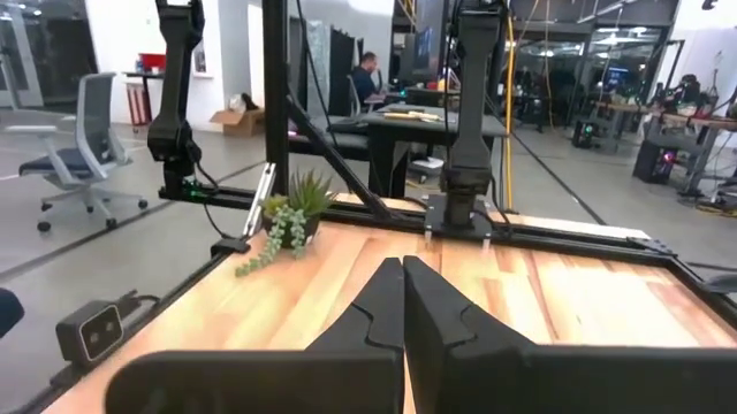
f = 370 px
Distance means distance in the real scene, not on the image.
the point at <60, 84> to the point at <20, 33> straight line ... 2.2ft
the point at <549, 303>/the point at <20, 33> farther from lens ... the point at <20, 33>
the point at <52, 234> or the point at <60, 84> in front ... the point at <52, 234>
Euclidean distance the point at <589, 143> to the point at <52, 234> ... 21.2ft
